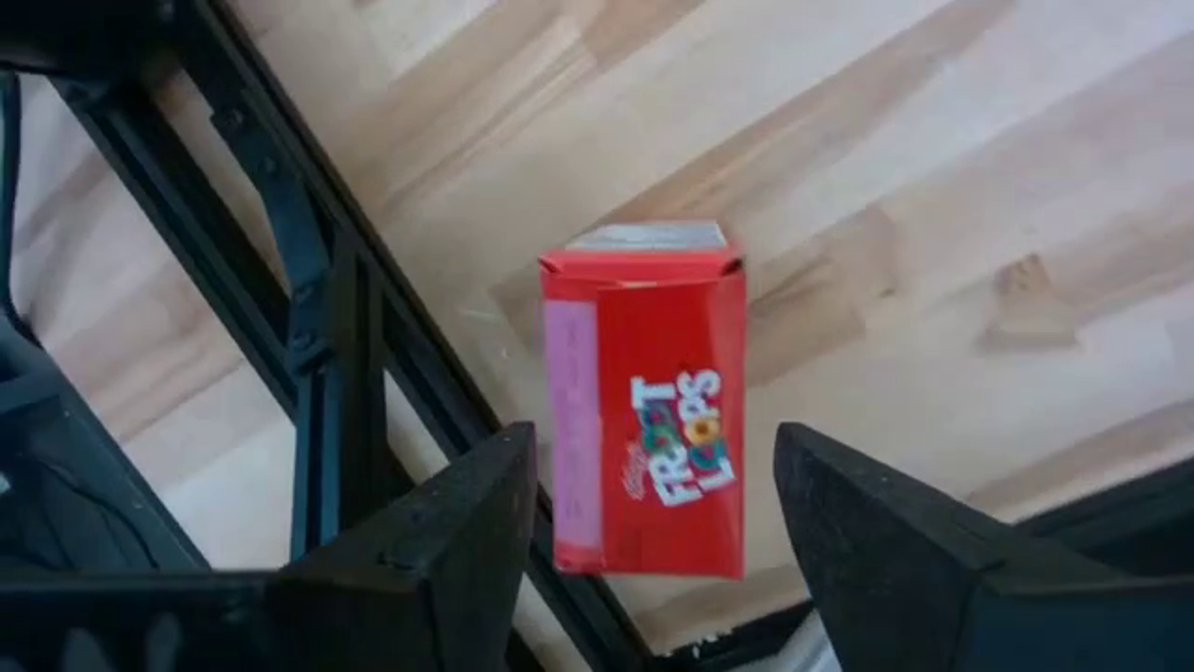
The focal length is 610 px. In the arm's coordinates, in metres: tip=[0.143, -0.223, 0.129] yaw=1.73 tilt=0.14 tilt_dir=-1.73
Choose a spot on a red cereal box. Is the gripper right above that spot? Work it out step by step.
Red cereal box: pixel (644, 282)
Going straight down, the gripper lands at: (661, 415)
Gap right in the picture ~ -0.004 m
Gap up in the picture ~ 0.027 m
Picture right, in the arm's axes = (cos(yaw), sin(yaw)) = (cos(1.73), sin(1.73)) = (-0.159, 0.987)
Picture up, in the arm's axes = (-sin(yaw), cos(yaw)) = (-0.987, -0.159)
Move = gap right * picture right + gap up * picture up = -0.004 * (-0.159, 0.987) + 0.027 * (-0.987, -0.159) = (-0.026, -0.008) m
New position = tip + move = (0.143, -0.223) + (-0.026, -0.008) = (0.117, -0.231) m
Length of the move = sqrt((-0.026)**2 + (-0.008)**2) = 0.027 m
Lined up (within 0.02 m)? 0.027 >= 0.02, so no
